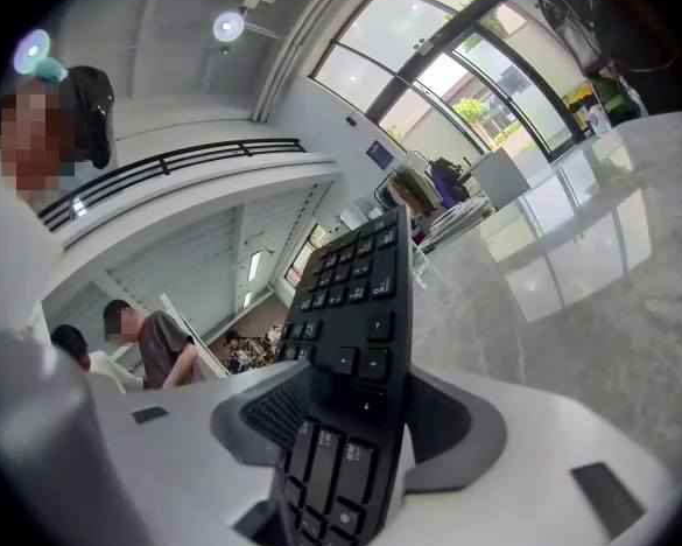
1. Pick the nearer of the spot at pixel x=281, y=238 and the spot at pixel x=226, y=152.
Closer: the spot at pixel x=226, y=152
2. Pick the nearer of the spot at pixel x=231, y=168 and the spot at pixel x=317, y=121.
Closer: the spot at pixel x=231, y=168
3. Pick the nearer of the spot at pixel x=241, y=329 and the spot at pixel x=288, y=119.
Closer: the spot at pixel x=288, y=119
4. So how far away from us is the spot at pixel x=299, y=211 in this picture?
About 4.3 m from the camera.
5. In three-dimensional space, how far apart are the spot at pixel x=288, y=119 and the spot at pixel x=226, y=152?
The distance is about 1.9 m.
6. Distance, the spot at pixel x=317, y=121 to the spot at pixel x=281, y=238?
Around 3.0 m.
